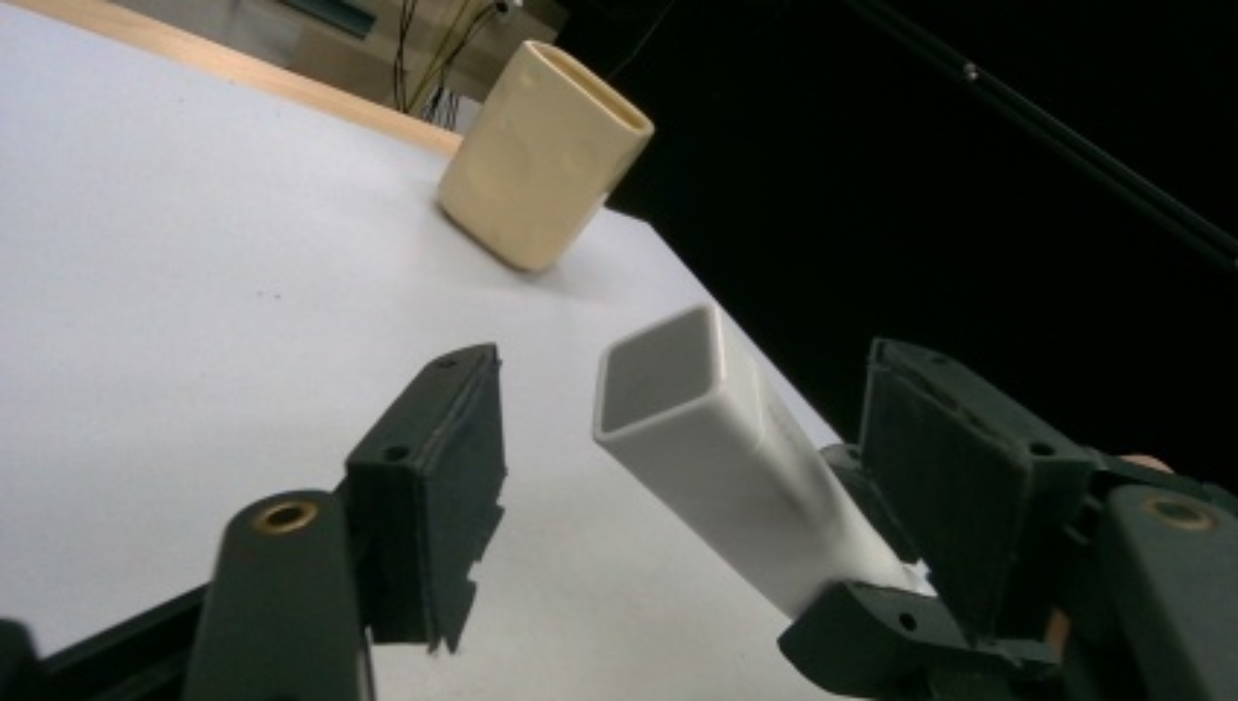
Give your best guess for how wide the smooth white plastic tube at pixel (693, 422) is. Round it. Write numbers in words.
Two centimetres.

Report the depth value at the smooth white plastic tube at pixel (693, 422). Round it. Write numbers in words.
Eight centimetres.

